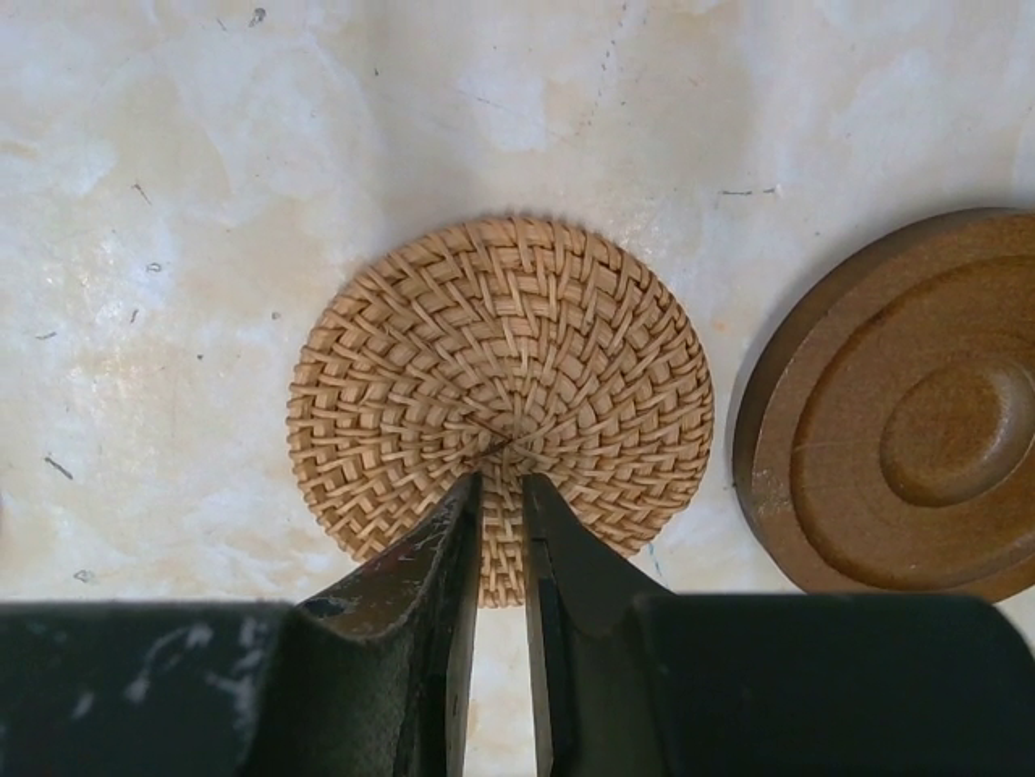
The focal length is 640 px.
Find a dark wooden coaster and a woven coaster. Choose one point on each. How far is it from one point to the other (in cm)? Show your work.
Dark wooden coaster: pixel (885, 457), depth ≈ 15.9 cm
Woven coaster: pixel (505, 347), depth ≈ 14.0 cm
Gap in the image plane ≈ 9.9 cm
Depth gap = 15.9 − 14.0 = 1.9 cm
Total distance = √(gap in the image plane² + depth gap²) = √(9.9² + 1.9²) = 10.1 cm
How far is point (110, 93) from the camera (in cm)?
12.0
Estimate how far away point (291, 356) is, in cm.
14.2
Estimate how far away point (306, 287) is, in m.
0.14
